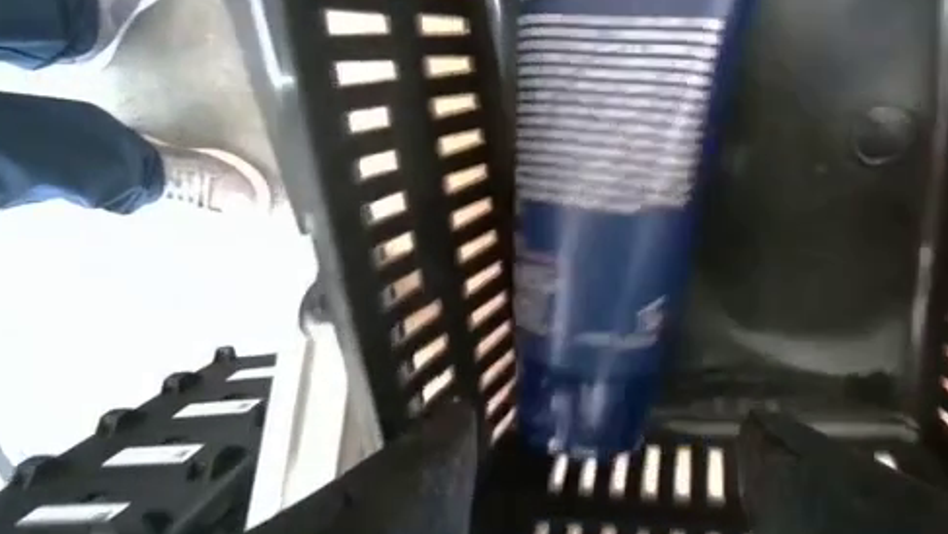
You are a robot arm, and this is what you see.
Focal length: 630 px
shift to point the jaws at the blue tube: right: 0 cm, then up: 6 cm
